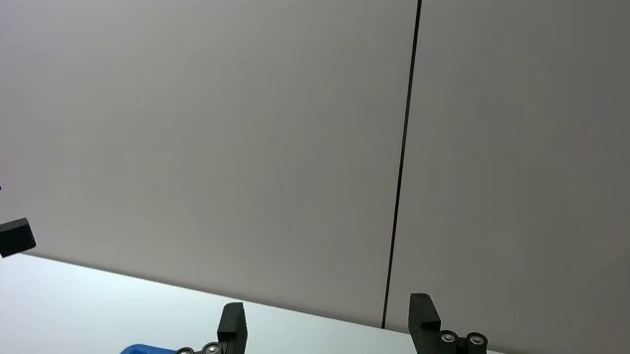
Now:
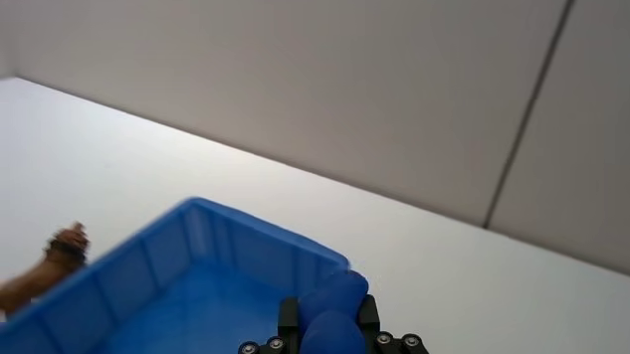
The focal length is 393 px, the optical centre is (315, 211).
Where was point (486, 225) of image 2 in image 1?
[383, 325]
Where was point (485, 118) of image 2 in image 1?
[364, 245]
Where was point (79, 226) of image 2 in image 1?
out of view
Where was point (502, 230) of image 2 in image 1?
[396, 328]
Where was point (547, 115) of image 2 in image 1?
[406, 240]
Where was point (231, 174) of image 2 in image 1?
[163, 310]
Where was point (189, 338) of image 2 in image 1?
out of view
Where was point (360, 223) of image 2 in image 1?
[281, 340]
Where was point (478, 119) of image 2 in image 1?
[360, 246]
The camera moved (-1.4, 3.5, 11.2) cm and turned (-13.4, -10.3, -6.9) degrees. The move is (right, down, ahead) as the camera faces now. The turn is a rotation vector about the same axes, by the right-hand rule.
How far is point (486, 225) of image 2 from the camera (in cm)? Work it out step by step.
Match in image 1: (383, 325)
Lens distortion: small
Without the rotation = (383, 325) rotated by (13.4, 10.3, 6.9) degrees = (445, 244)
Shift in x = 445 − 486 = -41 px
Pixels from centre = 445 − 315 = 130 px
Depth = (focal length × move right − pixels from centre × move ahead) / shift = (393 × (-1.4) − 130 × 11.2) / (-41) = (-550.2 − 1456) / (-41) = -2006.2 / (-41) = 48.9 cm
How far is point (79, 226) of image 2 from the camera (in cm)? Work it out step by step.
Match in image 1: out of view, so can't triangulate
Estimated depth ≈ 35.4 cm
